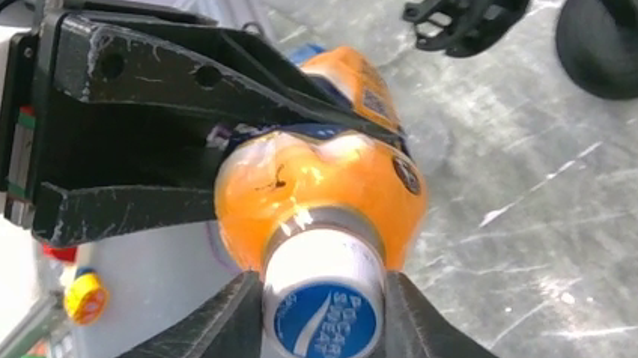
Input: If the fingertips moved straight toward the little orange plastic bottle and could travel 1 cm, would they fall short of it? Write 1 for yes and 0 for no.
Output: 1
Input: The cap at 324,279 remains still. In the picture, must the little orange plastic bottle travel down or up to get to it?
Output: down
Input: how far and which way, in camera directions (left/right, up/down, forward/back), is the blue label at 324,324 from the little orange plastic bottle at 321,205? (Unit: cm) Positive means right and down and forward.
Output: +0.1, +2.8, -2.0
